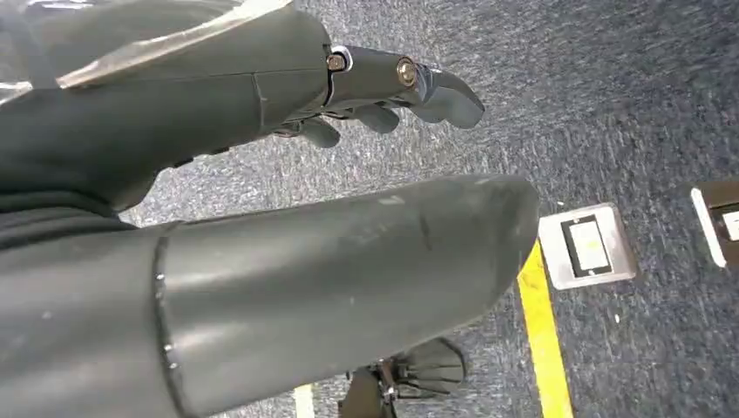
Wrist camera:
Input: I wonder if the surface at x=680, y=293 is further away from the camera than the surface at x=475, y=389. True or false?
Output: False
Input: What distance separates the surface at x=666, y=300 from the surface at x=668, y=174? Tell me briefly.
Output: 7.3 inches or so.
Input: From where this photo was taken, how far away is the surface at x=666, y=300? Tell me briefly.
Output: Close to 21.1 inches.
